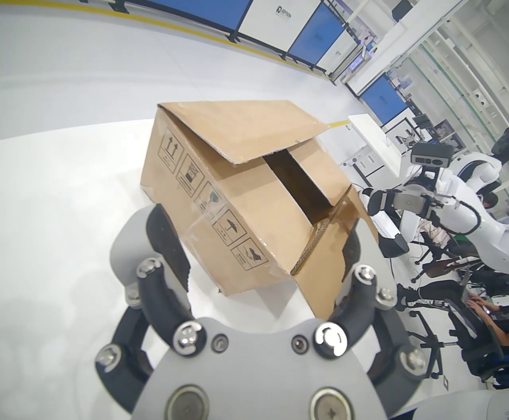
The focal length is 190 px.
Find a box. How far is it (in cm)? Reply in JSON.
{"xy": [248, 187], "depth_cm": 23.1}
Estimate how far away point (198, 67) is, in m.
1.828
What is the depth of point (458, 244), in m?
1.925
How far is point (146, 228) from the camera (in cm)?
8.6
